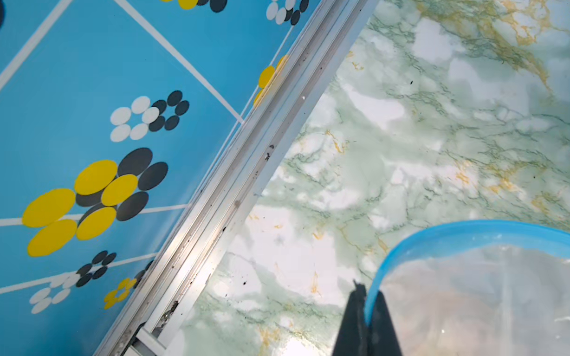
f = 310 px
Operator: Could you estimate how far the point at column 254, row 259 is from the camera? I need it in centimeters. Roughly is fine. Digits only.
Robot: 33
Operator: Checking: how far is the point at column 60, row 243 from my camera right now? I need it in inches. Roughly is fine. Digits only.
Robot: 11
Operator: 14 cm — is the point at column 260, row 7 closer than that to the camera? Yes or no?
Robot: no
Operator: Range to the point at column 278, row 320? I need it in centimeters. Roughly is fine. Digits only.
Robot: 32
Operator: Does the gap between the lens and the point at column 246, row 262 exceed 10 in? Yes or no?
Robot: yes
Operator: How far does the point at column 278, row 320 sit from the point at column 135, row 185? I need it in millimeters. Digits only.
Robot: 168
